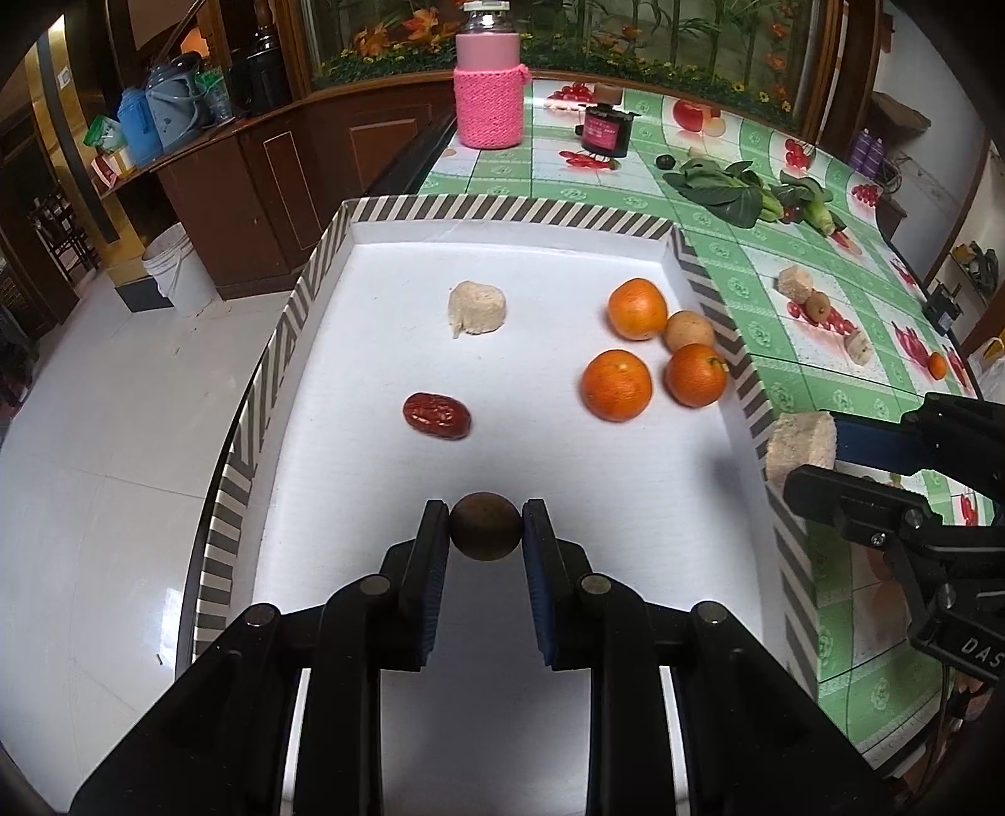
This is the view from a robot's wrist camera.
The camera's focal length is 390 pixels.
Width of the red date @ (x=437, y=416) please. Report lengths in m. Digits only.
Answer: 0.017
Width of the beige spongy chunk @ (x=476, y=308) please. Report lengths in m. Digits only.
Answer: 0.030
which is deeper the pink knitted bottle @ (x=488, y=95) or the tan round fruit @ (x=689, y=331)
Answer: pink knitted bottle
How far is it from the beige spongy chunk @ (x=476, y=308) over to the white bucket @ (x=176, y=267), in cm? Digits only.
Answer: 171.1
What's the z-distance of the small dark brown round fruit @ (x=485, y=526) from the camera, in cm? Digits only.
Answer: 11.2
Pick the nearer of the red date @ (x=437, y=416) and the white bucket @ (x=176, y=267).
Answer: red date
